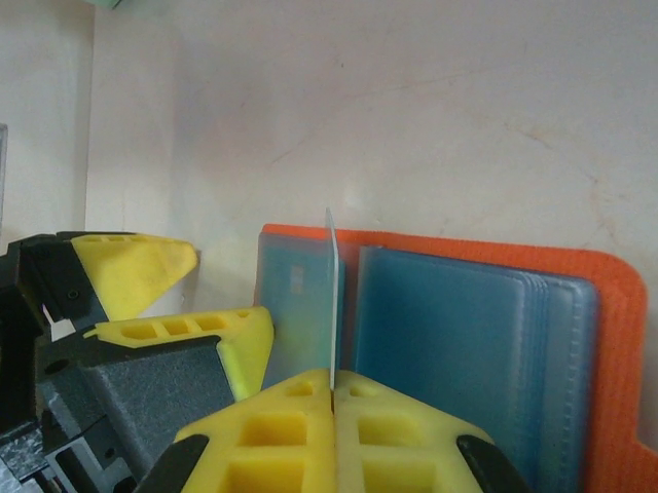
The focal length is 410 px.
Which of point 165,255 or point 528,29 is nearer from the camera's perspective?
point 528,29

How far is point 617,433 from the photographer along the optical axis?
0.078 meters

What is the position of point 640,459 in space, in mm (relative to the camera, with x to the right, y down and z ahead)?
(58, 40, 75)

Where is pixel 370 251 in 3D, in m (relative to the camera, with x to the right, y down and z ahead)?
(0.014, 0.001, 0.129)

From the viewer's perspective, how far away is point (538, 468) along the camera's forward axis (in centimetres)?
8.4

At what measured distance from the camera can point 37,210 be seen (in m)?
0.535

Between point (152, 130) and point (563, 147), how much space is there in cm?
30.9

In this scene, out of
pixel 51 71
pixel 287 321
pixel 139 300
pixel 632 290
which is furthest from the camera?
pixel 51 71

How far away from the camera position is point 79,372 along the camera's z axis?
107 mm

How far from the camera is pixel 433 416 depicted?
0.229 feet

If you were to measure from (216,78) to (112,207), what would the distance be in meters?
0.257

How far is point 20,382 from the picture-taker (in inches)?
5.43

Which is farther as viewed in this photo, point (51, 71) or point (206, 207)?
point (51, 71)

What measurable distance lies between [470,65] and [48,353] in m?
0.141

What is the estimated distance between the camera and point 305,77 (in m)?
0.164

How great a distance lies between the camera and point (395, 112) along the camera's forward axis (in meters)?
0.127
